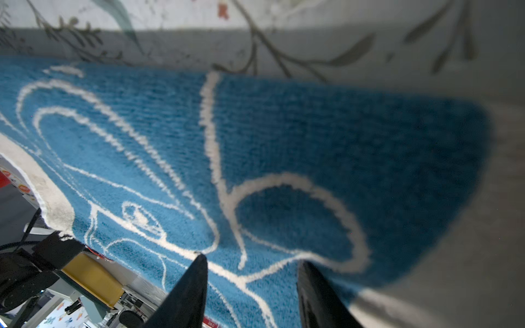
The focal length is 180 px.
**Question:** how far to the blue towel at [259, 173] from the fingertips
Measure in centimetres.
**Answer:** 5.0 centimeters

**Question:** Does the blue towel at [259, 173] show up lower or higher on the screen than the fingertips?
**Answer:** higher

